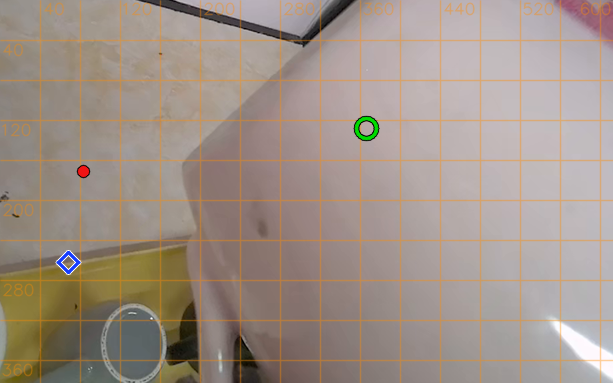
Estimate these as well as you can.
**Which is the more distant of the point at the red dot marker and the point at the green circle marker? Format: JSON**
{"estimate": "point at the red dot marker"}

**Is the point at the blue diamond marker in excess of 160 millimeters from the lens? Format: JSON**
{"estimate": true}

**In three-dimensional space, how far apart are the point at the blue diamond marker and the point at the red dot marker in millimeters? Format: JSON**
{"estimate_mm": 95}

